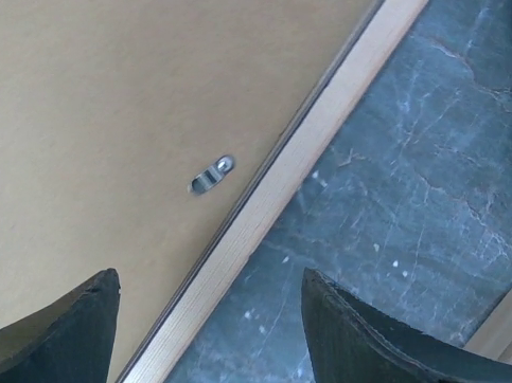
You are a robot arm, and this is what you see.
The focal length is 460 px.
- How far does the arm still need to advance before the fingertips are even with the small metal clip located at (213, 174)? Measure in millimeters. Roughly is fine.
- 66 mm forward.
